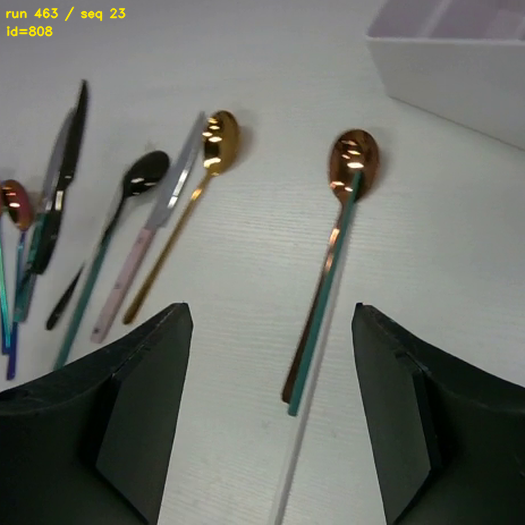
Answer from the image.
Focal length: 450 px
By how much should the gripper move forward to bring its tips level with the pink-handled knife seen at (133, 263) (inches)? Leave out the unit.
7

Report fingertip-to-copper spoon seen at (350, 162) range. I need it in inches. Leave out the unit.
8

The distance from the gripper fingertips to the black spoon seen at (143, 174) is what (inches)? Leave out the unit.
12

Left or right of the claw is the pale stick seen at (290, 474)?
right

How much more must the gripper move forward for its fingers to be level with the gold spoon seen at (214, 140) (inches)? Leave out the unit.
9

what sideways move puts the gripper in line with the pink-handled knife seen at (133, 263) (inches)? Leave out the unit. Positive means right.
-5

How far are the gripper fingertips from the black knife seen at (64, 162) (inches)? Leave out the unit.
16

